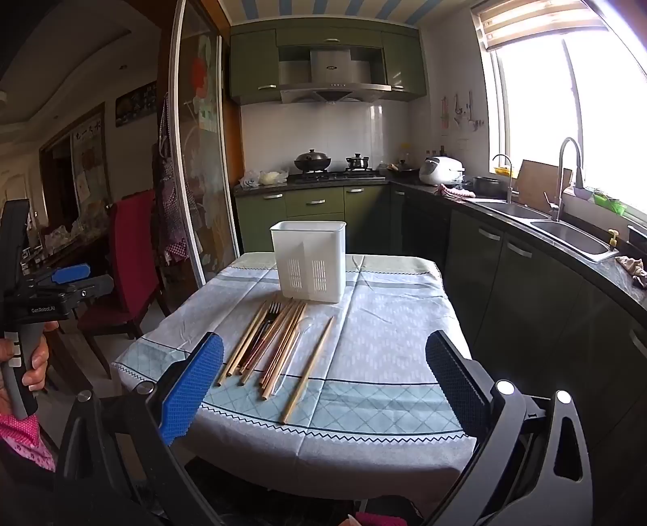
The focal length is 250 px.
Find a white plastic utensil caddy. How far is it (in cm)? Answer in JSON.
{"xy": [308, 249], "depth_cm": 47.6}
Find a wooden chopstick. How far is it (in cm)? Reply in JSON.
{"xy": [295, 397], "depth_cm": 30.6}
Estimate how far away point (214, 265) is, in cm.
141.0
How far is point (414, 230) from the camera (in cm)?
161.6
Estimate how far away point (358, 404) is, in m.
0.292
